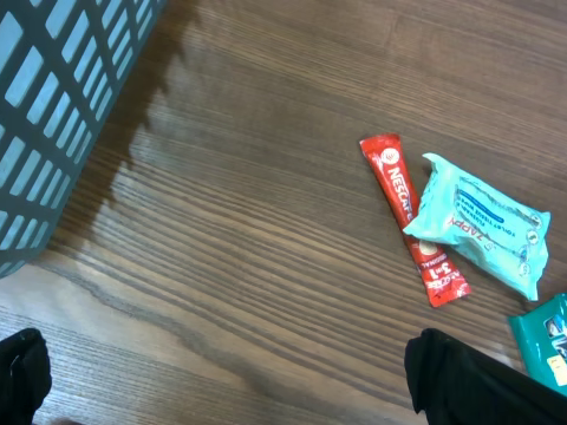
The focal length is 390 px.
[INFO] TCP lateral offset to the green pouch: 27.0 centimeters to the right
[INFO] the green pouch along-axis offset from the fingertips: 16.8 centimeters
